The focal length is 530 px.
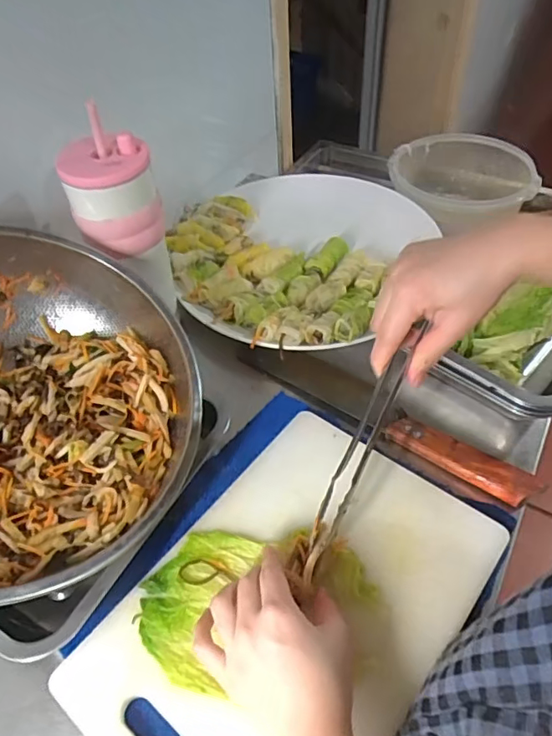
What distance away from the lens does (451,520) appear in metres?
0.446

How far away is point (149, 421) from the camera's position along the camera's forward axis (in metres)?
0.476

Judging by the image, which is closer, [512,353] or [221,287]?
[512,353]

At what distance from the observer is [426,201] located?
743mm

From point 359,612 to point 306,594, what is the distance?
0.042m

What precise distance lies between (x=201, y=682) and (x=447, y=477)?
273 millimetres

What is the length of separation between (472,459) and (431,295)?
189mm

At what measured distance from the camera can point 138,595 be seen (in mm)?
415

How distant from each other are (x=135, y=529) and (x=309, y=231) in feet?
1.592

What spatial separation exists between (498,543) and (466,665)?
16.4 centimetres

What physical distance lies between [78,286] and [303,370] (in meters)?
0.244

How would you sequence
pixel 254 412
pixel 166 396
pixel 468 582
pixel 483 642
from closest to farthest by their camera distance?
pixel 483 642, pixel 468 582, pixel 166 396, pixel 254 412

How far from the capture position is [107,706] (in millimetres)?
370

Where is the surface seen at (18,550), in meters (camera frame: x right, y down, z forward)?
(-0.196, 0.140, 0.404)

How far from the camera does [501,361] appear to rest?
51.7cm

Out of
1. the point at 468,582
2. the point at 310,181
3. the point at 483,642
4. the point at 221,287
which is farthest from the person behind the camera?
the point at 310,181

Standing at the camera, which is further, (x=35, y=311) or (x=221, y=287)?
(x=221, y=287)

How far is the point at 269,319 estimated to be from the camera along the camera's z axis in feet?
1.858

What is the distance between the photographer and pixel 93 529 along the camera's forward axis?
1.397 ft

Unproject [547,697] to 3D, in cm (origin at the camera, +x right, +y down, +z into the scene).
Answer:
(12.3, 14.9, 23.9)

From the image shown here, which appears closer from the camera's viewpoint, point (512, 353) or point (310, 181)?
point (512, 353)

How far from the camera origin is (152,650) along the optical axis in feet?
1.279

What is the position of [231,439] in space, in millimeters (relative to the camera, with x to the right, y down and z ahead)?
(-44, 71, 524)
